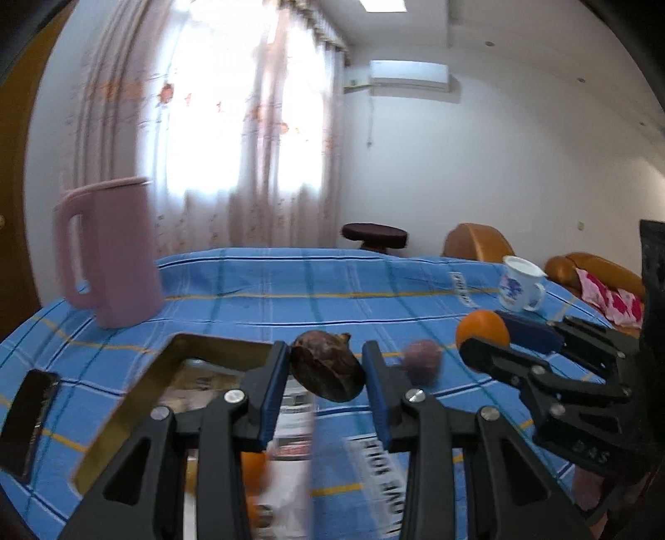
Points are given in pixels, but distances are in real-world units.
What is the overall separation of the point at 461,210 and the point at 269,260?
2.397 meters

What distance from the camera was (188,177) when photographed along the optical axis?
993 millimetres

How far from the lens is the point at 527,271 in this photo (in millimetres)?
400

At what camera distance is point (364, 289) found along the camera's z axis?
44.9 cm

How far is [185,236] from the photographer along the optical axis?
105.8 cm

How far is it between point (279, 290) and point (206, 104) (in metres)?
1.113

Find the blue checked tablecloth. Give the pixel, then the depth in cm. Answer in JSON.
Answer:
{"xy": [291, 283], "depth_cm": 43.8}

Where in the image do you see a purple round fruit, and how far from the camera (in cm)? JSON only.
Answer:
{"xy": [422, 359], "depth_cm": 23.4}

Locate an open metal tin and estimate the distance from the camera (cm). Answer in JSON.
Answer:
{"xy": [137, 386], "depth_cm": 15.5}

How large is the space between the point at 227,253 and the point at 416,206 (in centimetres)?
234.2

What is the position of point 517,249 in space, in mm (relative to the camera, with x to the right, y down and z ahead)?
(2007, -363, 2078)

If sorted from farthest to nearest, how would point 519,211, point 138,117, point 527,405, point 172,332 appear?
1. point 519,211
2. point 138,117
3. point 172,332
4. point 527,405

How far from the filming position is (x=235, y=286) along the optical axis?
16.48 inches

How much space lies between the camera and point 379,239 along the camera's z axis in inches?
82.54

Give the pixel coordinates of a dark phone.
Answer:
(27, 420)

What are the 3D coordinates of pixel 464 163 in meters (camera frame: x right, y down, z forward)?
(1.380, -1.202, 2.047)

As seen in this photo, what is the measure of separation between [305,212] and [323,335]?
2.097 metres

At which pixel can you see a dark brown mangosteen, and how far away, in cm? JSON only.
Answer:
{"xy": [326, 370], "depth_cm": 10.5}

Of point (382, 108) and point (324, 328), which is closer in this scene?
point (324, 328)

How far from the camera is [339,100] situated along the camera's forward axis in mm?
2066

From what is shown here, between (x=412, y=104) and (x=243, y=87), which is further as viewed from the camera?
(x=412, y=104)

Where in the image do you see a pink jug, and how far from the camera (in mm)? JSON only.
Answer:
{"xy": [110, 254], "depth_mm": 256}

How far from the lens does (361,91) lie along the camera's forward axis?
2134 mm
